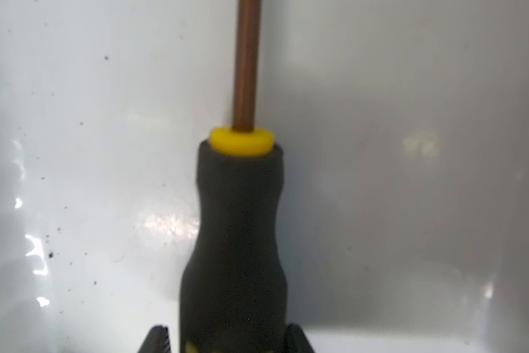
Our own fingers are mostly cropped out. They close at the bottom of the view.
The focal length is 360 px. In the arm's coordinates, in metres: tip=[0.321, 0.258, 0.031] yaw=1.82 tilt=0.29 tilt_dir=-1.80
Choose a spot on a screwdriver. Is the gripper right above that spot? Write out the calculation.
Screwdriver: pixel (235, 281)
Where the gripper would land: (231, 346)
Error right in the image: about 0.002 m
Error up in the image: about 0.023 m
Image right, in the arm's axes = (cos(yaw), sin(yaw)) = (cos(1.82), sin(1.82)) = (-0.247, 0.969)
Image up, in the arm's axes = (-sin(yaw), cos(yaw)) = (-0.969, -0.247)
Move = error right * image right + error up * image up = 0.002 * (-0.247, 0.969) + 0.023 * (-0.969, -0.247) = (-0.023, -0.004) m
Target = tip + move = (0.321, 0.258) + (-0.023, -0.004) = (0.298, 0.254) m
Distance to move = sqrt((-0.023)^2 + (-0.004)^2) = 0.023 m
Lined up (within 0.02 m)? 0.023 >= 0.02, so no
